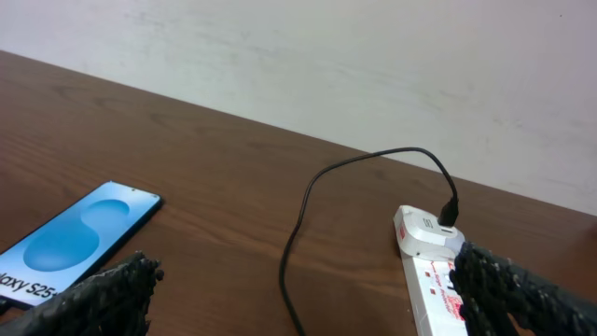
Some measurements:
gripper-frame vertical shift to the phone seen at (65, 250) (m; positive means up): -0.11
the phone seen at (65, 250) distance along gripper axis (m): 0.14
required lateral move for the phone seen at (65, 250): left
